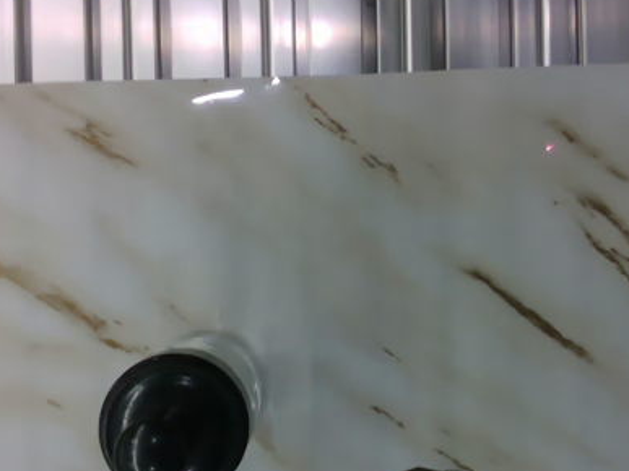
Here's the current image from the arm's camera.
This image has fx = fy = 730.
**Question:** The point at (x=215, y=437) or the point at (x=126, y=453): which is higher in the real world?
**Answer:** point at (x=126, y=453)

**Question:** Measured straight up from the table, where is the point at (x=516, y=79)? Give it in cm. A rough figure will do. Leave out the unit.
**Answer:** 0

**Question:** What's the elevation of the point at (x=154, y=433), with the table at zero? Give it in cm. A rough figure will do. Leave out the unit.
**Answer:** 15

